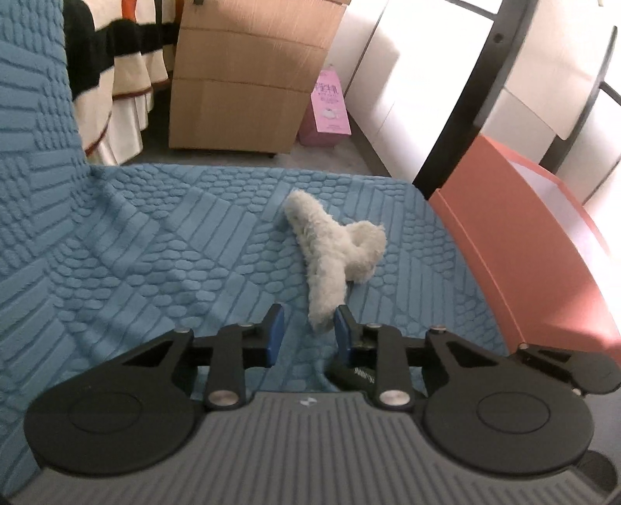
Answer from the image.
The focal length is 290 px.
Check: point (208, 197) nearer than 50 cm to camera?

yep

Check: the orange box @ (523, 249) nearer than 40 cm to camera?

yep

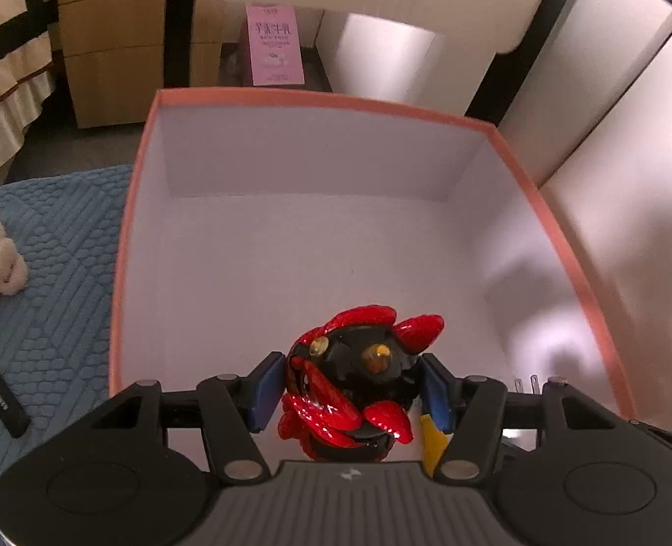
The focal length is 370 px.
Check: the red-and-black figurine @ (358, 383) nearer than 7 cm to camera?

nope

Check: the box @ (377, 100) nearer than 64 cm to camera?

yep

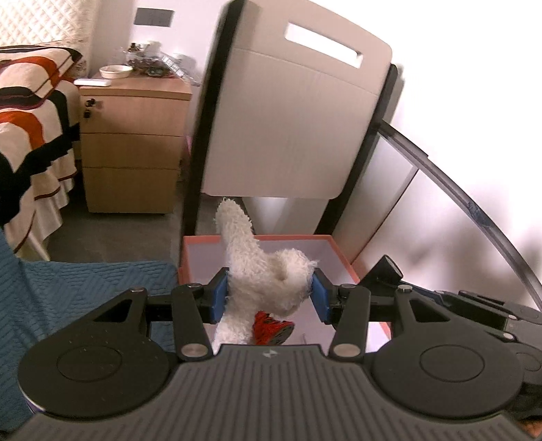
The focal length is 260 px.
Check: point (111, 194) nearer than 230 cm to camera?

yep

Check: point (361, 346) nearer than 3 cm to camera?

nope

